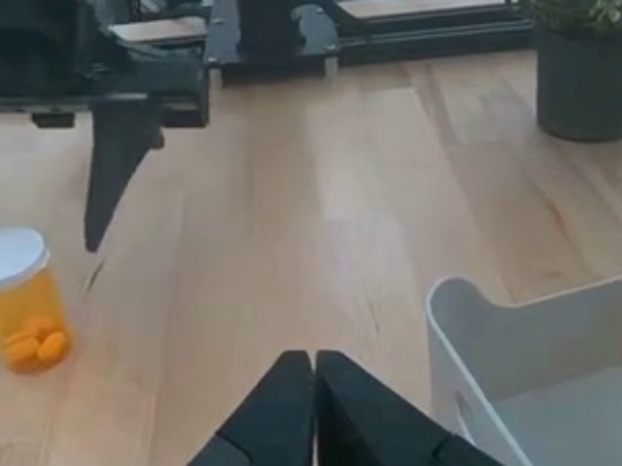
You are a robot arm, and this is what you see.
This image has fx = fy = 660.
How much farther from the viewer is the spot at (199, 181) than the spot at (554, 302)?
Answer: 18.4 cm
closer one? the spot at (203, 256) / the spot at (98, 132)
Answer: the spot at (98, 132)
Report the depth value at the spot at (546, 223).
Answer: 41.5 cm
